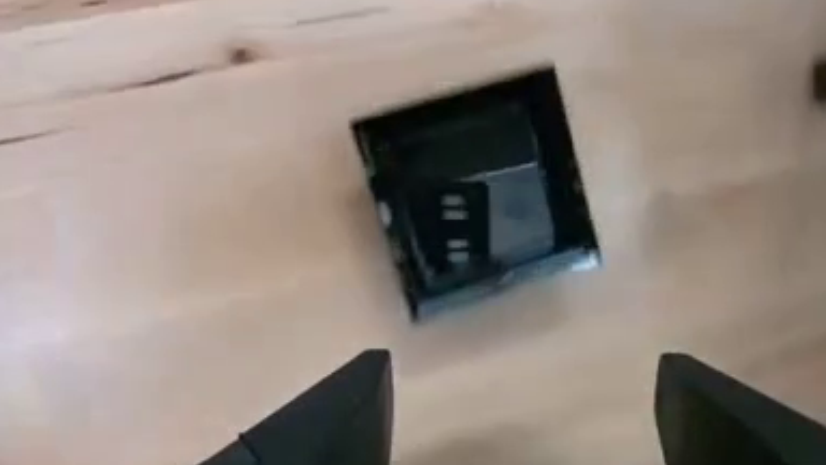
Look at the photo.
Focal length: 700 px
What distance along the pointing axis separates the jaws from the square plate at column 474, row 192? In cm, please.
11.6 centimeters more.
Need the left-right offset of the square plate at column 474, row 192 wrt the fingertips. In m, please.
Approximately 0.010 meters to the left.
